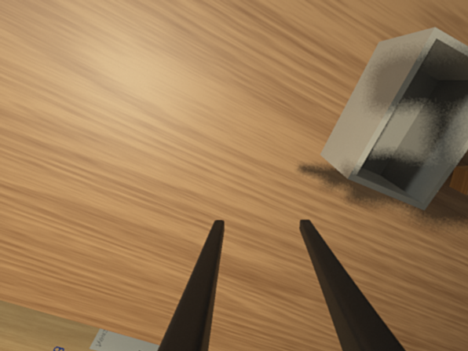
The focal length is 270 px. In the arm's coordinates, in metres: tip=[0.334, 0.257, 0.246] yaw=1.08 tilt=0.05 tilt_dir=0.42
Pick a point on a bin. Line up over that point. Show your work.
Bin: at (418, 119)
Going straight down, the gripper lands at: (248, 152)
Gap right in the image ≈ 0.199 m
Gap up in the image ≈ 0.039 m
Image right, in the arm's axes = (cos(yaw), sin(yaw)) = (cos(1.08), sin(1.08)) = (0.471, 0.882)
Image up, in the arm's axes = (-sin(yaw), cos(yaw)) = (-0.882, 0.471)
Move = gap right * image right + gap up * image up = 0.199 * (0.471, 0.882) + 0.039 * (-0.882, 0.471) = (0.059, 0.194) m
Target = tip + move = (0.334, 0.257) + (0.059, 0.194) = (0.393, 0.451) m
Distance to move = sqrt(0.059^2 + 0.194^2) = 0.203 m
Lined up already (within 0.02 m)? 0.203 >= 0.02, so no
